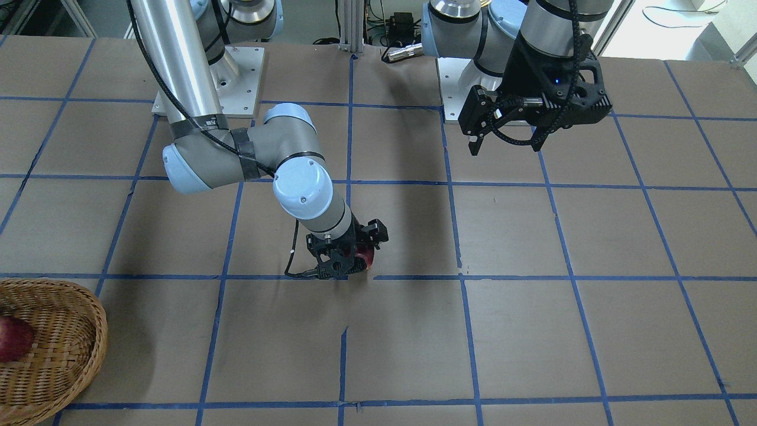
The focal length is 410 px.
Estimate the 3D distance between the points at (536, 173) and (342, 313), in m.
0.577
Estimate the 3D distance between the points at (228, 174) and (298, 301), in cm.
32.7
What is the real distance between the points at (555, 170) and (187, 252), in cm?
87.0
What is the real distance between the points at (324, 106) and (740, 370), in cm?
106.6
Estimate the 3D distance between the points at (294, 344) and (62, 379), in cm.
39.8
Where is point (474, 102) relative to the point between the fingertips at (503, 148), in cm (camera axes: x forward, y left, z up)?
-8.4, 6.1, 4.2
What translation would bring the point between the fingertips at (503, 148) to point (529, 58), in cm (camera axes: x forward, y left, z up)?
-14.7, 1.7, 7.0
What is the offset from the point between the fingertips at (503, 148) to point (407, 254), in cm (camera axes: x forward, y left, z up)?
30.6, 11.6, -17.9
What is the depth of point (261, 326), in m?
0.796
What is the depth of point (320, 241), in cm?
67.4
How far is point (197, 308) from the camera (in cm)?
80.6
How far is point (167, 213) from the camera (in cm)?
90.7
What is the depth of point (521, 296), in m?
0.854
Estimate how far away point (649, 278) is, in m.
0.884
